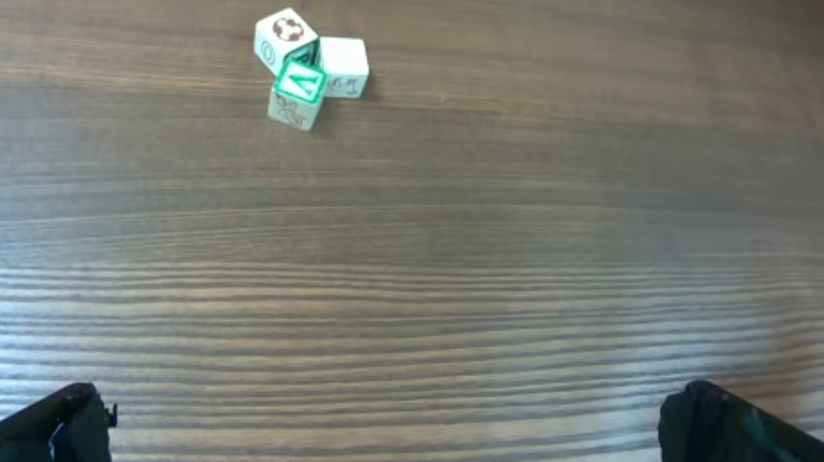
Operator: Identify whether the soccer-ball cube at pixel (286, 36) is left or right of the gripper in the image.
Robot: Left.
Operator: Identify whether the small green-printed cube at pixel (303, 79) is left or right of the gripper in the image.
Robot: Left.
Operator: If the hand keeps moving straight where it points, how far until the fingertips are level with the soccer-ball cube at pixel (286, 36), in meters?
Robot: 0.324 meters.
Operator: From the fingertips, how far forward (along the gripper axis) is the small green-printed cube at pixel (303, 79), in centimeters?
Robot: 29.9 centimeters.
